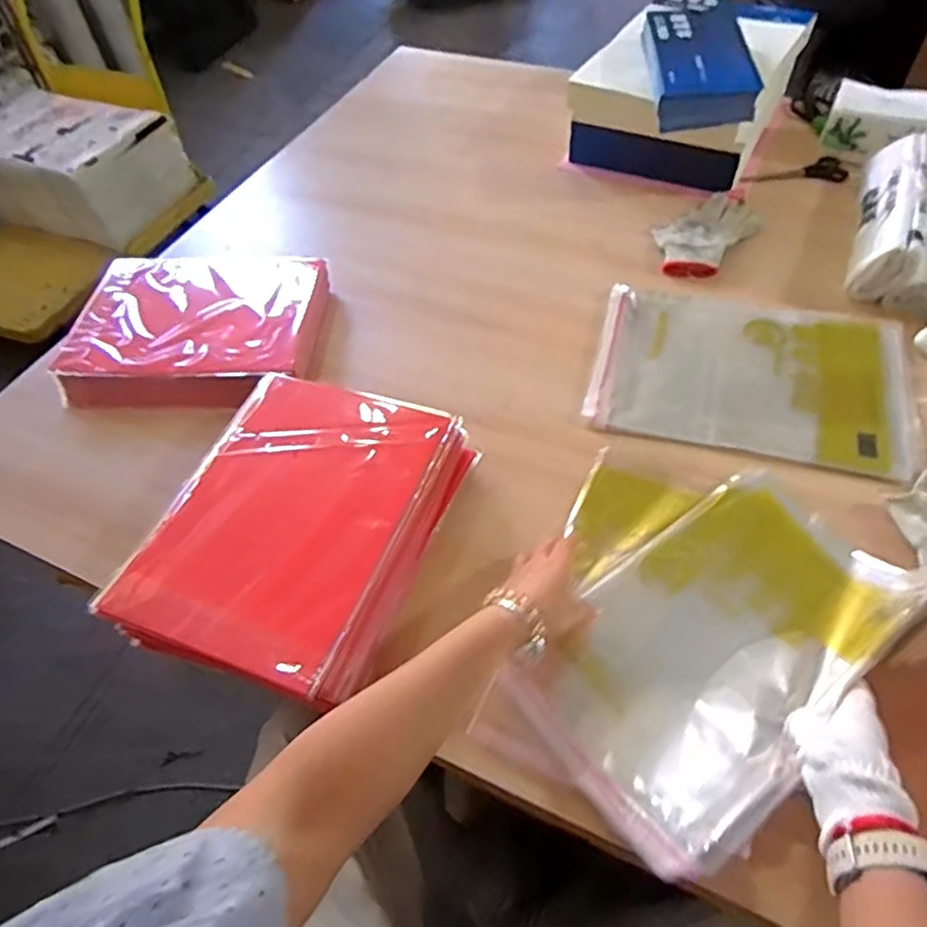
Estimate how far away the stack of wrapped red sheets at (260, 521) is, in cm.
64.8
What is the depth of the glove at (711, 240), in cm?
92.1
